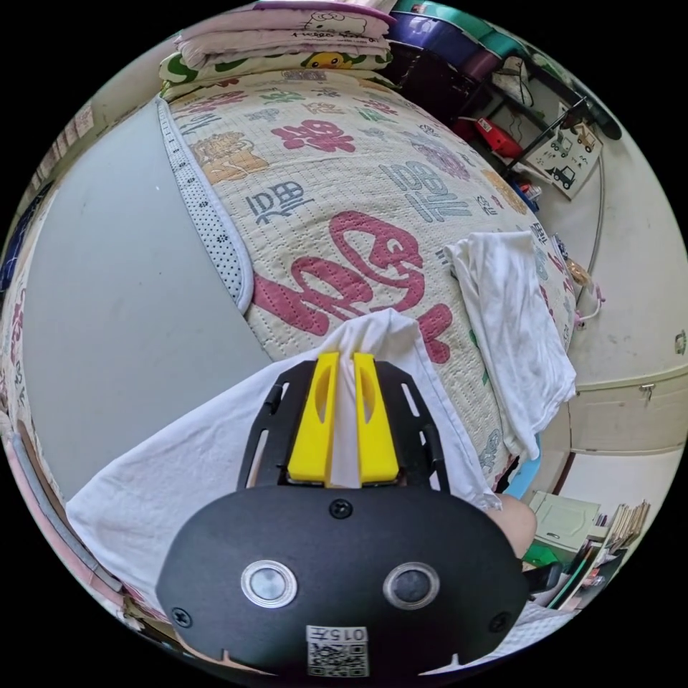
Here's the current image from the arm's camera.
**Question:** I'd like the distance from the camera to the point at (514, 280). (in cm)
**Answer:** It's about 21.4cm away.

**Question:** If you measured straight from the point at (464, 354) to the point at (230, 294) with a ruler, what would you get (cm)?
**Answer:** Straight line: 26.5cm.

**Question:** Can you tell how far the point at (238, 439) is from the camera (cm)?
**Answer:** Roughly 13.4cm.

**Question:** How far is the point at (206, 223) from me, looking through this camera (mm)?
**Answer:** That's 151mm.

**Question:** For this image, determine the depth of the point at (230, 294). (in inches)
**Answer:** The point at (230, 294) sits about 5.9in away.

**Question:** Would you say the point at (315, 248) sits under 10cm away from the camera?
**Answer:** nope

